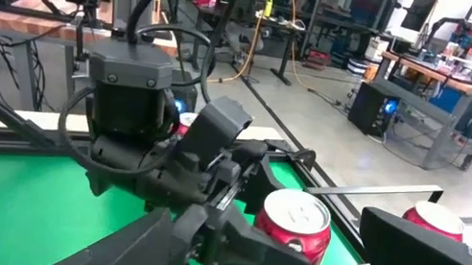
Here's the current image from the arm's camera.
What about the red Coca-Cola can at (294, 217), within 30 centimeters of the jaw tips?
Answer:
Yes.
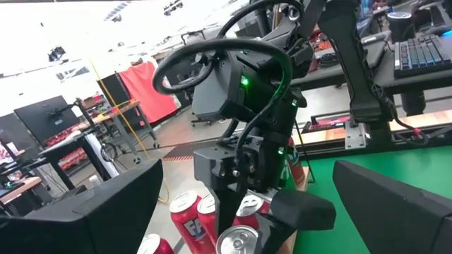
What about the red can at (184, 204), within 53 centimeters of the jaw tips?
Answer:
Yes.
